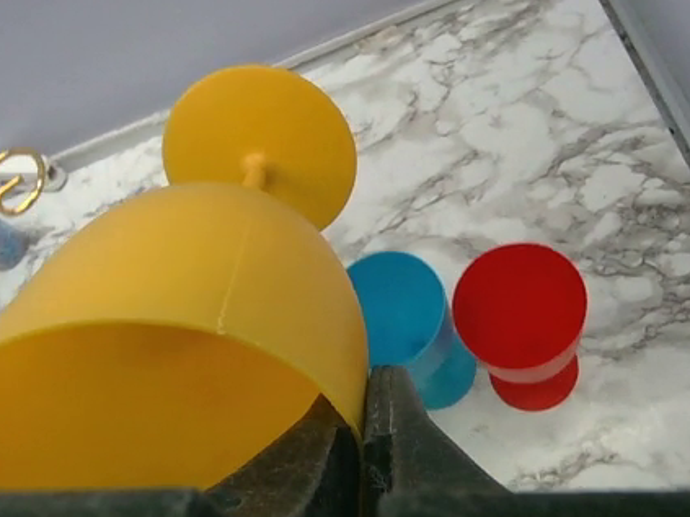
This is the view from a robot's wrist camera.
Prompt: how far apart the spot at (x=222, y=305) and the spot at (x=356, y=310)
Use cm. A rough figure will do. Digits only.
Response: 4

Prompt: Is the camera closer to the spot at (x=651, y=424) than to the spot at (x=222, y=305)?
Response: No.

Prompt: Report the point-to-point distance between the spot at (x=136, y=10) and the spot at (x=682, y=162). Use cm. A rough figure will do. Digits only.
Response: 56

